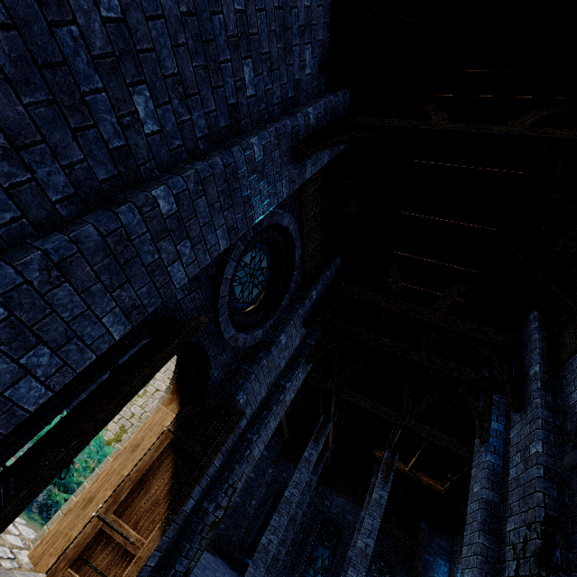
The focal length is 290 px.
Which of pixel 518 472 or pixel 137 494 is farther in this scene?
pixel 518 472

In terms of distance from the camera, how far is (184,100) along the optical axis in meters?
2.81

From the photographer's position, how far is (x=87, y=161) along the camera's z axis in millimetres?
2258

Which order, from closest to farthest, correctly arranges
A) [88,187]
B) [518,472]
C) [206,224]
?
[88,187] → [206,224] → [518,472]

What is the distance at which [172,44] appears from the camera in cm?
255

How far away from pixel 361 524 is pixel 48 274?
17.1 m

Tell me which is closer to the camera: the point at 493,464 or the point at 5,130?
the point at 5,130

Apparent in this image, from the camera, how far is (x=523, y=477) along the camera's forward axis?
4.39 m

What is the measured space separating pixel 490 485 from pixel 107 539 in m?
6.59

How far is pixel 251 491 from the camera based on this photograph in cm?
1814

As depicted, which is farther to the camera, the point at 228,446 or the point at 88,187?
the point at 228,446

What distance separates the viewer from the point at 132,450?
4137 mm

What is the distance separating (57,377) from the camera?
226 cm

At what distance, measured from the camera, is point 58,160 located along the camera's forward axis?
2.09 meters

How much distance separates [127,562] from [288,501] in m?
9.53

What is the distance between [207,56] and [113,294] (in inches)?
98.8

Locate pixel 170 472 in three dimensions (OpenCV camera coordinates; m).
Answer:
(-1.64, 2.58, 4.03)

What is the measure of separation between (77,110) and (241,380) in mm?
4537

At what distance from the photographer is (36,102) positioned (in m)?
1.90

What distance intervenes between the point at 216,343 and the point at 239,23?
4.12 m

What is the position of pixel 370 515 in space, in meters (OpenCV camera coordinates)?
(3.09, 8.50, 10.82)

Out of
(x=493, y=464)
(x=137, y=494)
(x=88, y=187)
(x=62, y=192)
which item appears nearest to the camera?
(x=62, y=192)

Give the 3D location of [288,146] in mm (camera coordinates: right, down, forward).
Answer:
(-6, -2017, 4098)
